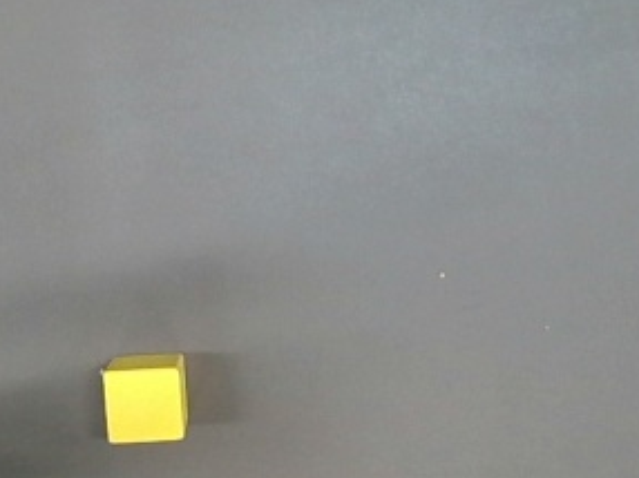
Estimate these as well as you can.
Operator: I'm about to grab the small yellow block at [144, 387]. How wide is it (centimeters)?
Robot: ~5.3 cm
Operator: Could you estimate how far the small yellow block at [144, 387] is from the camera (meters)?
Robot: ~0.561 m
